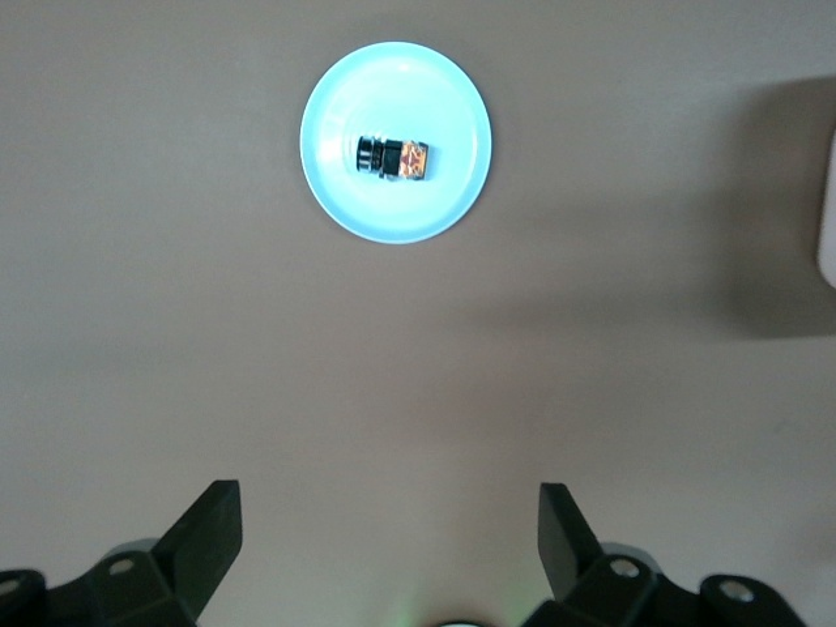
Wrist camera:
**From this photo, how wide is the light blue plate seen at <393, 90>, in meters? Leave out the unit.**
0.185

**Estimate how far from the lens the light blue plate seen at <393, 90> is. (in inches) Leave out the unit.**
19.2

